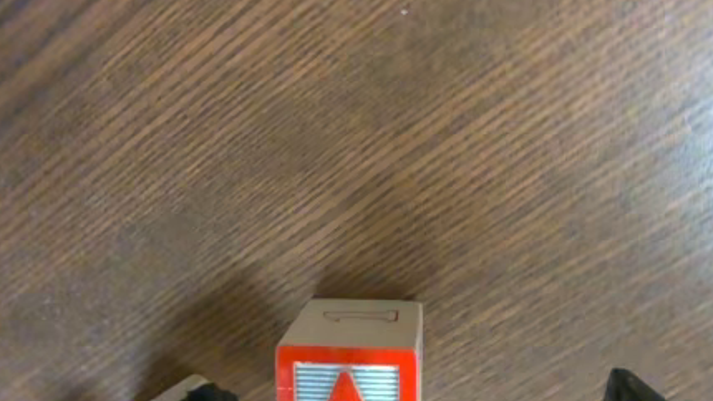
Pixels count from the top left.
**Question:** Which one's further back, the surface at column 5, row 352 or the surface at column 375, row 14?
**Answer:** Comparing the surface at column 375, row 14 and the surface at column 5, row 352, the more distant object is the surface at column 5, row 352.

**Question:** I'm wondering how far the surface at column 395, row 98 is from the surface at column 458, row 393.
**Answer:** Between the surface at column 458, row 393 and the surface at column 395, row 98, the distance is 0.079 m.

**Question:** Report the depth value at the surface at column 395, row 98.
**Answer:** Along the camera's viewing axis, the surface at column 395, row 98 is 0.134 m out.

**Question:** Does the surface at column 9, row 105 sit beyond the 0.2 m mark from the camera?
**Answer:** No

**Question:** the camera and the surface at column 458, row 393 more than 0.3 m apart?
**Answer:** No

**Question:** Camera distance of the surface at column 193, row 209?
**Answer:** Measured from the camera, the surface at column 193, row 209 is 0.146 m away.

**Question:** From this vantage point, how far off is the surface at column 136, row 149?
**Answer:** The distance between the lens and the surface at column 136, row 149 is 0.146 m.

